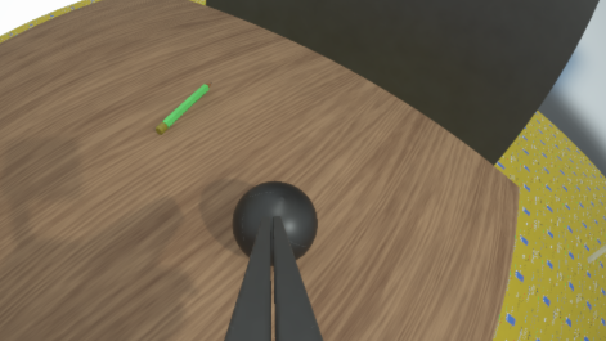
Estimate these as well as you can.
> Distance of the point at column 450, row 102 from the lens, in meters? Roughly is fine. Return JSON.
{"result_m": 0.55}
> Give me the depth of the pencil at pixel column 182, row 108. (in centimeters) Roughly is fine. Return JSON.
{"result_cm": 27}
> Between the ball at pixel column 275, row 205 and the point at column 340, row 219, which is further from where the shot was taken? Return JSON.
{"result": "point at column 340, row 219"}
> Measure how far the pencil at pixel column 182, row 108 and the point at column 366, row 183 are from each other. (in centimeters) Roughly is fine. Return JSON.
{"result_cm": 20}
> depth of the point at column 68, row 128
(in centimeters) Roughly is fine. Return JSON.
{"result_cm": 23}
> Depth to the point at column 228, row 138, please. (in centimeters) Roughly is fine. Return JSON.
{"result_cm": 27}
